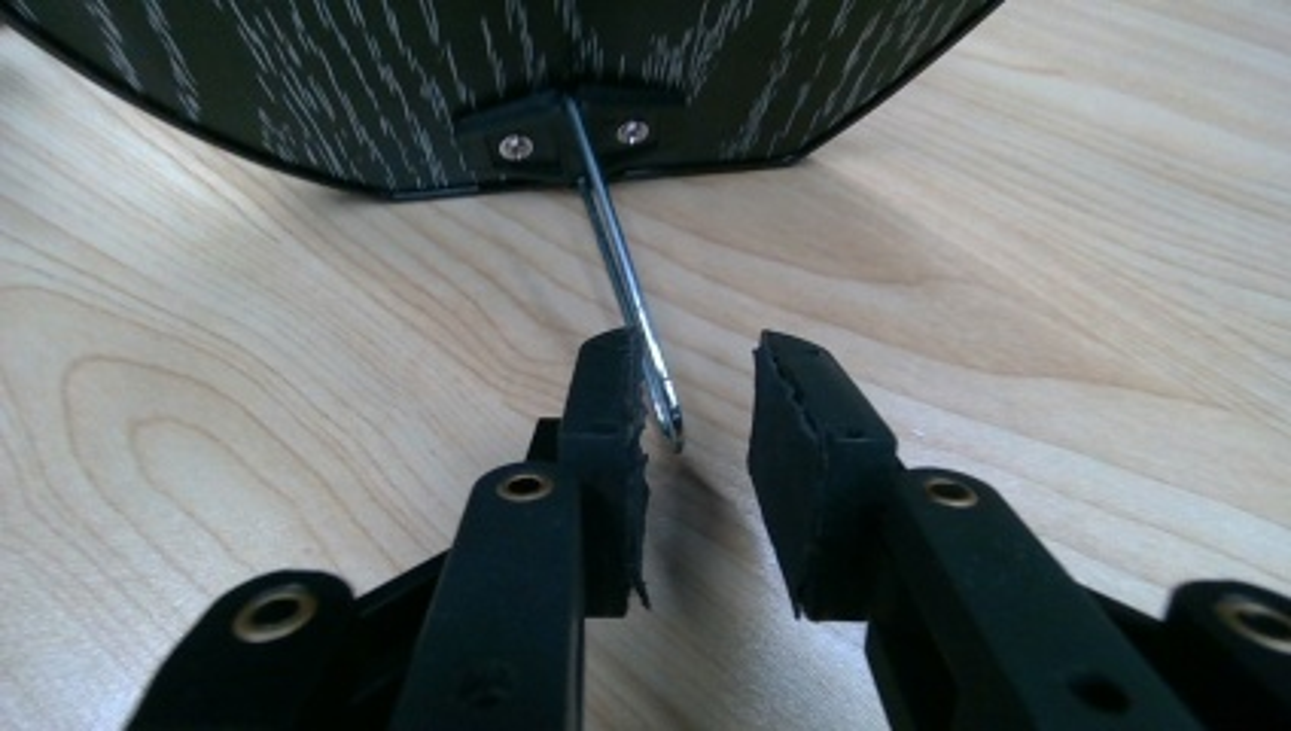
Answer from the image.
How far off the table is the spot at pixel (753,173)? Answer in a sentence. Its height is 0.0 cm.
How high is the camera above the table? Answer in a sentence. The camera is at 11.2 cm.
